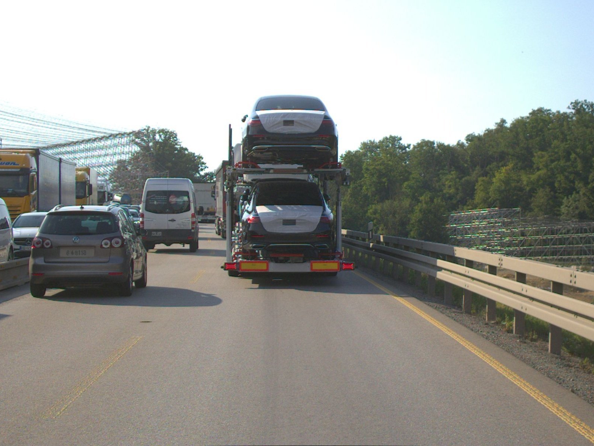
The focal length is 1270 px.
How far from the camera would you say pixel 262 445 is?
319 inches

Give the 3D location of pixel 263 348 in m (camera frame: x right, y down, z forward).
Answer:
(-0.36, 1.32, 13.46)

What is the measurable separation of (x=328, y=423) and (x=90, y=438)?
170 cm

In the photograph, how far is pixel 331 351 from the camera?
1333cm

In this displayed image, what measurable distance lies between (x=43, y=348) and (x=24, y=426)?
4973 mm

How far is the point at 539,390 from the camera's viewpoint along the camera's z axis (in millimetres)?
10571

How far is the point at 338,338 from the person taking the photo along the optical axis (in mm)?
14549

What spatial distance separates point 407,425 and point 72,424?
231 cm

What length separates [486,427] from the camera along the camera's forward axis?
8.89m

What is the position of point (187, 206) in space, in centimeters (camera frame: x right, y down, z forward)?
(-382, -56, 4424)

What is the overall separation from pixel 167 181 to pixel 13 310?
84.9 ft

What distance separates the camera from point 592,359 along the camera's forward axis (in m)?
13.7

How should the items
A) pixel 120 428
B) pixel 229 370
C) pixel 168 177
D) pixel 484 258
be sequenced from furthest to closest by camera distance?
pixel 168 177 > pixel 484 258 > pixel 229 370 > pixel 120 428

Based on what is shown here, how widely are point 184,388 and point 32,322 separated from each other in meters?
6.51

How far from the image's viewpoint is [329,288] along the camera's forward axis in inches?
926

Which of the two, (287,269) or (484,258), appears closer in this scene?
(484,258)

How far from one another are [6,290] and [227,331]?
880 cm

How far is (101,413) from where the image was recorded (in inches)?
361

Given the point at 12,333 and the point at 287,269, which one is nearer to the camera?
the point at 12,333

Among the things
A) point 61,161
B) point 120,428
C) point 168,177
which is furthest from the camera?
point 61,161

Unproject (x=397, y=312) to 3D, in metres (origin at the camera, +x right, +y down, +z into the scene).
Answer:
(1.44, 1.27, 18.21)

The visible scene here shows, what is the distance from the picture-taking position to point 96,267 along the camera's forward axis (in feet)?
67.9

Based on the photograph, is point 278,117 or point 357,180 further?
point 357,180
